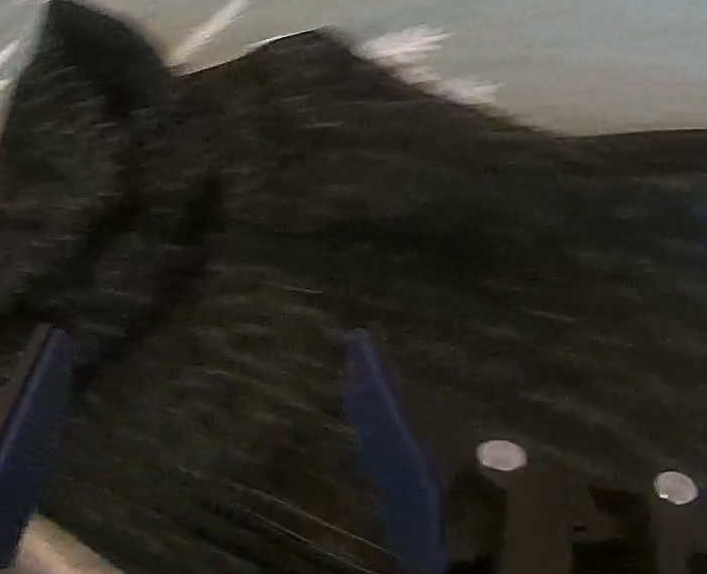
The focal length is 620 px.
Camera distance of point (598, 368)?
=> 14.8 cm
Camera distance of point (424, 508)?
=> 8.0 cm
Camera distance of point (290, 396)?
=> 18.5 cm
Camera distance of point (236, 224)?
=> 22.4 cm
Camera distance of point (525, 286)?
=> 16.8 cm
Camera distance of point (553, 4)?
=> 22.2 cm
